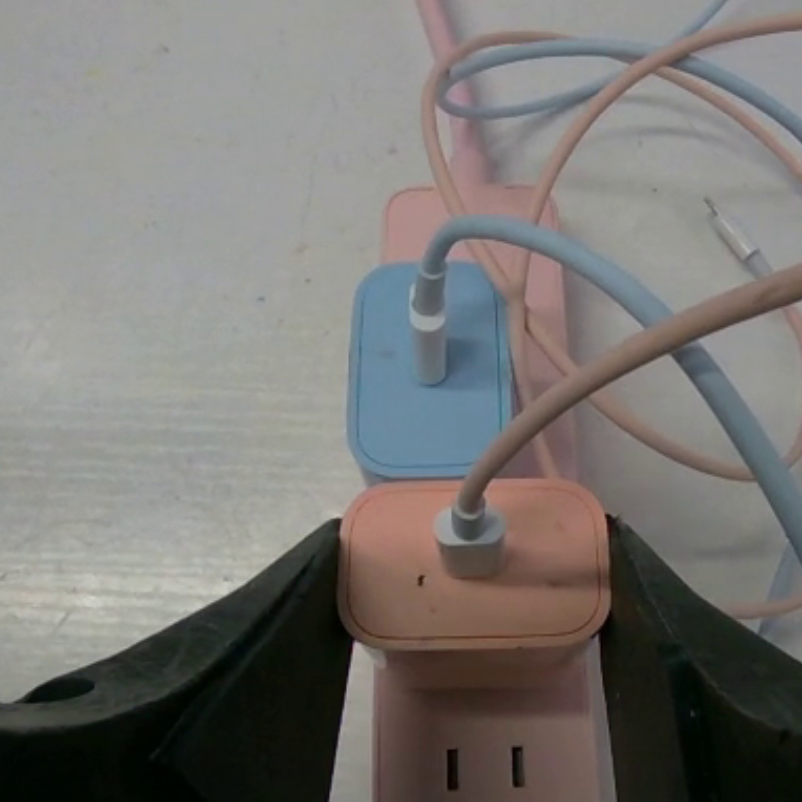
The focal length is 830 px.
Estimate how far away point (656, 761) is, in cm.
8.8
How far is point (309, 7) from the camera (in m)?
0.26
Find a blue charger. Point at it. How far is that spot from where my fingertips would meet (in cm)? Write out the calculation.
Where the fingertips would meet: pixel (476, 548), depth ≈ 14.9 cm
Blue charger: pixel (412, 429), depth ≈ 13.6 cm
Forward = object depth − fingertip depth = 13.6 − 14.9 = -1.3 cm
Right of the fingertips ≈ -1.0 cm
Down from the fingertips ≈ -2.1 cm
Distance = √(forward² + right² + down²) = √((-1.3)² + (-1.0)² + (-2.1)²) = 2.7 cm
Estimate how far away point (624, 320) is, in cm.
22.4
